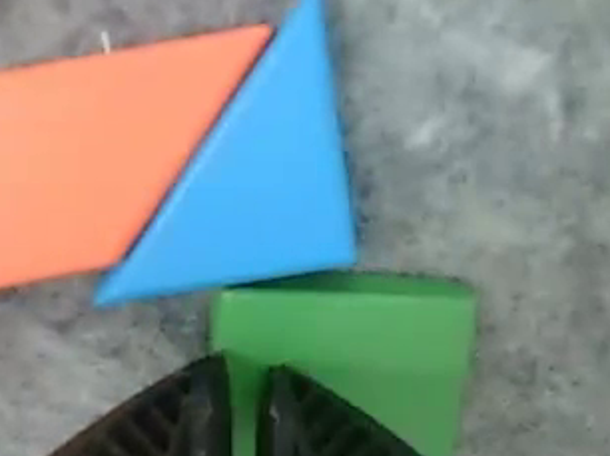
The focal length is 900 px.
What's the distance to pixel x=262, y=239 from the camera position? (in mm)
114 mm
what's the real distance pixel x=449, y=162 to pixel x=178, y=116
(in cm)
3.8 cm
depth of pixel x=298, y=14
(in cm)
10.8 cm
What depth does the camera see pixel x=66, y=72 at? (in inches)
4.1 in
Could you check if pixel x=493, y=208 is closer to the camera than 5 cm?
no
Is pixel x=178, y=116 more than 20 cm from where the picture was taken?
no
